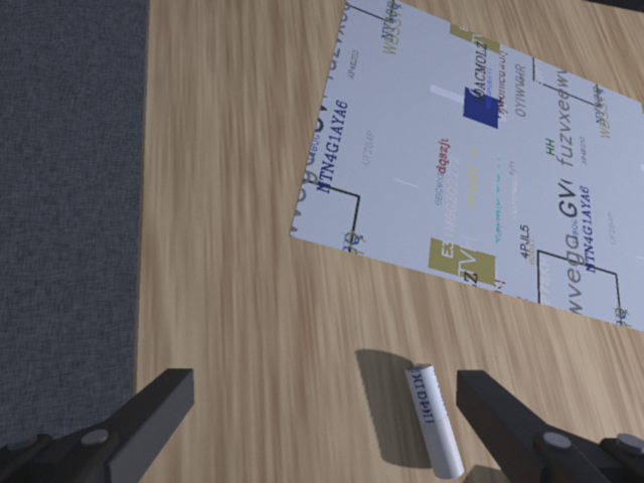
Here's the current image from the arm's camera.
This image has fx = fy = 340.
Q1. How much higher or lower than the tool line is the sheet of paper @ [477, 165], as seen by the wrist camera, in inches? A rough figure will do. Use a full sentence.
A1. The gripper's vertical error to the sheet of paper, expressed in its own frame, is 4 inches up.

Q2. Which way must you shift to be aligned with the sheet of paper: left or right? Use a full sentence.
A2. The sheet of paper lies to the gripper's right.

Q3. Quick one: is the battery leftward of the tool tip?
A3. No

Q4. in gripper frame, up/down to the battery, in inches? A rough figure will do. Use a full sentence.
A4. From the hand camera's perspective, the battery is offset from the gripper centerline by 2 inches down.

